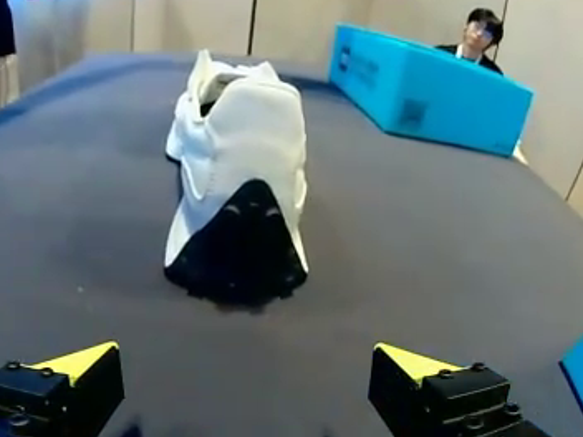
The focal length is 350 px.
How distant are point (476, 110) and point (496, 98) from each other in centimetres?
4.9

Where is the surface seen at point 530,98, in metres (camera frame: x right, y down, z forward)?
(0.452, -0.219, 0.509)

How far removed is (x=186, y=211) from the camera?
20.0cm

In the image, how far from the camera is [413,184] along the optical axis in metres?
0.38

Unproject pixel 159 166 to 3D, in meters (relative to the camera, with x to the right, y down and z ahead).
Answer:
(-0.128, -0.052, 0.321)

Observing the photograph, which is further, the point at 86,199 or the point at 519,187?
the point at 519,187

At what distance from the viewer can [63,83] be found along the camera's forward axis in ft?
1.79

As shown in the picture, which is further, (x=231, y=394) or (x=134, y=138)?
(x=134, y=138)

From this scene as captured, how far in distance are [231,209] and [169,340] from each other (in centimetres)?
7.8

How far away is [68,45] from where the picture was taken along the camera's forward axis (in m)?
1.59

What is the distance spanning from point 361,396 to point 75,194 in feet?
0.89

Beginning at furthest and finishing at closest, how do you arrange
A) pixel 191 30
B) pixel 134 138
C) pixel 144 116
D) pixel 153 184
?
pixel 191 30
pixel 144 116
pixel 134 138
pixel 153 184

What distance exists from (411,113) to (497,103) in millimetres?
180

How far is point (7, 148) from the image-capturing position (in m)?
0.31

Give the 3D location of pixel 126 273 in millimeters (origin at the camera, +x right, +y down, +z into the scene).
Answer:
(-104, 36, 202)

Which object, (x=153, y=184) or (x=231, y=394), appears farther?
(x=153, y=184)

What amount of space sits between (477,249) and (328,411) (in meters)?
0.22

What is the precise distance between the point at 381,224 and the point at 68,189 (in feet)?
0.92

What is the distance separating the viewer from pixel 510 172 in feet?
1.68

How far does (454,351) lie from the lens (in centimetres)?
19.6

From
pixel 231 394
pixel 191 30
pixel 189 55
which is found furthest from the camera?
pixel 191 30

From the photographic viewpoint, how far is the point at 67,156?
0.31 metres

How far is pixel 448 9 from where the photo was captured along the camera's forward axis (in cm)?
157.8
